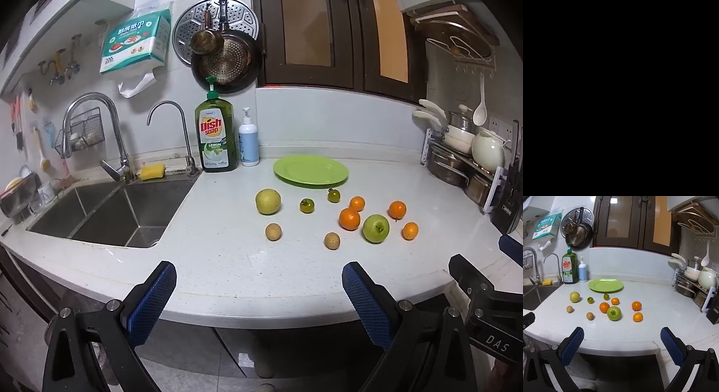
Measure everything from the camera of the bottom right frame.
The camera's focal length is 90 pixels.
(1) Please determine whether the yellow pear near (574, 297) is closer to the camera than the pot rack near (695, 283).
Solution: yes
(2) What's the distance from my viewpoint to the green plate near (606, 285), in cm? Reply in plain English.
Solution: The distance from the camera to the green plate near (606, 285) is 59.8 centimetres.
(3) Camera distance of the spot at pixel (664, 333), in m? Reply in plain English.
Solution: The spot at pixel (664, 333) lies at roughly 0.095 metres from the camera.
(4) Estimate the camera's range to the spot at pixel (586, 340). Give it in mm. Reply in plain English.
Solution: From the lens, the spot at pixel (586, 340) is about 230 millimetres away.
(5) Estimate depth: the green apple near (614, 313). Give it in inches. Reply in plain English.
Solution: The depth of the green apple near (614, 313) is 11.9 inches.
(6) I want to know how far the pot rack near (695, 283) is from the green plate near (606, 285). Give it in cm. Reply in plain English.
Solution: The green plate near (606, 285) lies at a distance from the pot rack near (695, 283) of about 59.7 centimetres.
